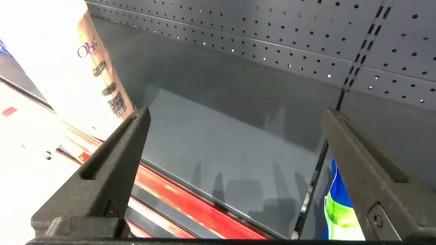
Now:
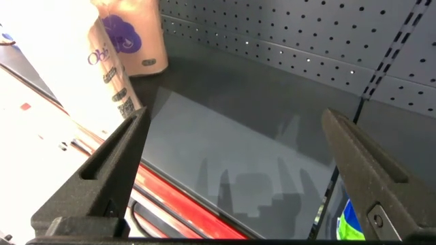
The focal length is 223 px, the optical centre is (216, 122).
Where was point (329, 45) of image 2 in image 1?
[310, 40]
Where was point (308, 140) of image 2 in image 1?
[295, 129]
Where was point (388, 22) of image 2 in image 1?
[362, 15]
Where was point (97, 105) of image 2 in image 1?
[87, 100]
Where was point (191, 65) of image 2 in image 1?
[178, 63]
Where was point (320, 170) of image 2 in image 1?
[306, 156]
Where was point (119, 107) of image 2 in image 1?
[109, 102]
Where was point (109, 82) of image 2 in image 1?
[99, 76]
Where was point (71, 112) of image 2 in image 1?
[59, 111]
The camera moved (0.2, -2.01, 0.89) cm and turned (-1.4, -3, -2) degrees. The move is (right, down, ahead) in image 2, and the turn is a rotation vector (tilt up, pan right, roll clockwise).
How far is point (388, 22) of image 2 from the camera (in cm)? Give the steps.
In image 1: (362, 15)
Lens distortion: small
With the camera's turn undone = (362, 15) rotated by (1.4, 3, 2) degrees = (385, 10)
Disparity in y = 10 - 22 = -12 px
Pixels from centre = 10 - 122 = -112 px
Depth = (focal length · move down - pixels from centre · move ahead) / disparity = (223 · (-2.01) - (-112) · 0.89) / (-12) = (-448.23 - (-99.68)) / (-12) = -348.55 / (-12) = 29.0 cm
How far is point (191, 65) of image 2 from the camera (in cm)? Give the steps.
In image 1: (178, 63)
Lens distortion: small
With the camera's turn undone = (178, 63) rotated by (1.4, 3, 2) degrees = (192, 56)
Disparity in y = 56 - 65 = -9 px, too small to triangulate
Depth ≈ 46.3 cm
